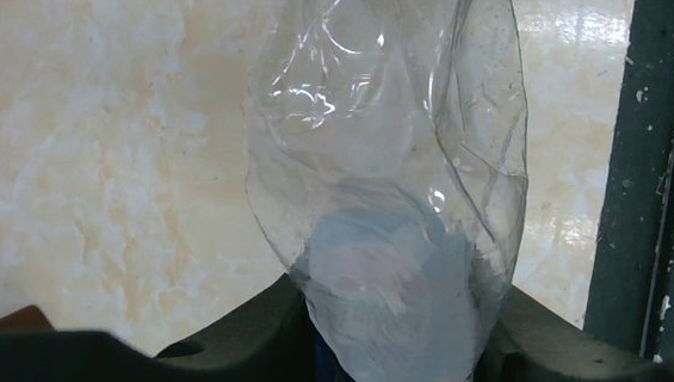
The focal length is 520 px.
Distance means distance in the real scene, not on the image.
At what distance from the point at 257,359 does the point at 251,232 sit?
252 millimetres

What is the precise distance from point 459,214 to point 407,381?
0.028m

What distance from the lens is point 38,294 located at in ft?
1.141

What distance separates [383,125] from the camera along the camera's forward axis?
3.23 inches

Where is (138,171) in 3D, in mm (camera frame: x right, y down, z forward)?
(-121, -12, 332)

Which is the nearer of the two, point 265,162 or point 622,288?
point 265,162

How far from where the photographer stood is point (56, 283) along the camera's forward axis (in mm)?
345

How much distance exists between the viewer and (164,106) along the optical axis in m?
0.328

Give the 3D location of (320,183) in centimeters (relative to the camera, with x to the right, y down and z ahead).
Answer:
(-0.2, -0.1, 8.5)

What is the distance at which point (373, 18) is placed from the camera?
0.084 metres

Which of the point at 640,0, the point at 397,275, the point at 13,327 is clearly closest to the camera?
the point at 397,275

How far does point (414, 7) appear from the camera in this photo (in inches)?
3.25

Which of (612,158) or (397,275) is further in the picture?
(612,158)

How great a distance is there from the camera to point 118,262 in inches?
13.23

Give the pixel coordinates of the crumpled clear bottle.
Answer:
(391, 137)

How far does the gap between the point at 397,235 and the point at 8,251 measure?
35.0cm

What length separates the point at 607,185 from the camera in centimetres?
27.7

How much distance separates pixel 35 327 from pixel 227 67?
198mm
